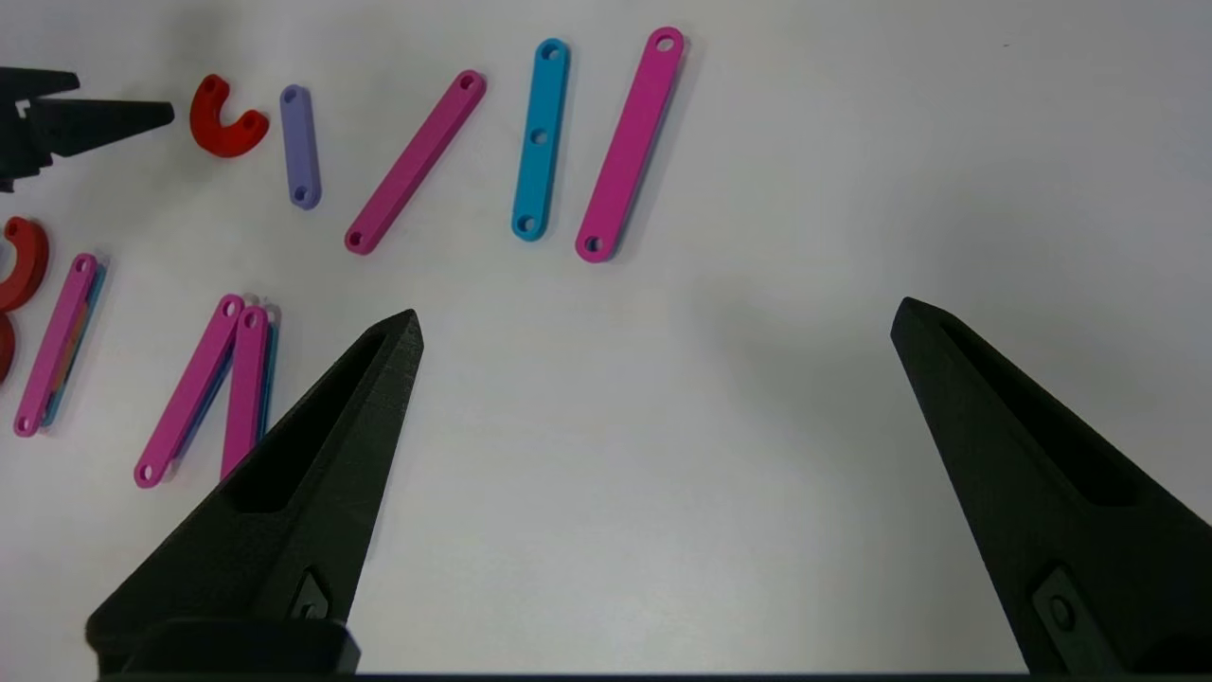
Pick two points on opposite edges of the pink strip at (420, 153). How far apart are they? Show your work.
Actual size ~ 12.9 cm
Edges: (351, 251), (478, 73)
Size in the image = sqrt((478 - 351)**2 + (251 - 73)**2) = 219 px
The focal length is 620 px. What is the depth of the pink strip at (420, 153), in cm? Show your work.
Distance = focal length * actual size / size in the image = 620 * 12.9 / 219 = 36.5 cm
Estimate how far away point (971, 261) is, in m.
0.274
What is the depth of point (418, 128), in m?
0.373
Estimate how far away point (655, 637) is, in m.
0.282
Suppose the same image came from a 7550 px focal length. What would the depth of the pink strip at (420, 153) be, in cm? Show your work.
Distance = focal length * actual size / size in the image = 7550 * 12.9 / 219 = 444.7 cm
